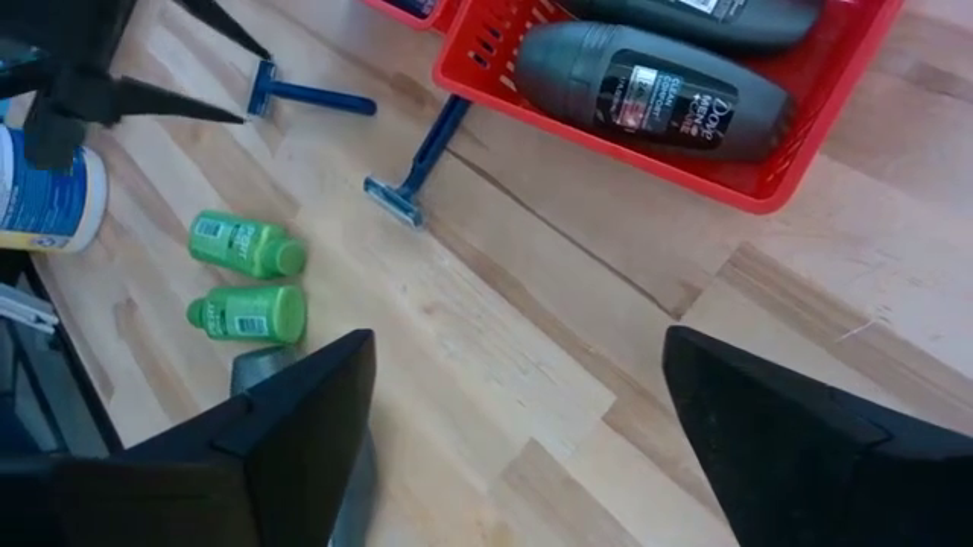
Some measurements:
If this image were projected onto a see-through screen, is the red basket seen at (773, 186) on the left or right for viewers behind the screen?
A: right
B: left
B
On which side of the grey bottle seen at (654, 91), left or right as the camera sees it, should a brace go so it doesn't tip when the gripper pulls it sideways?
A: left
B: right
A
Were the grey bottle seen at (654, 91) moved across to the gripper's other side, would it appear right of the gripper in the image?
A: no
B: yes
A
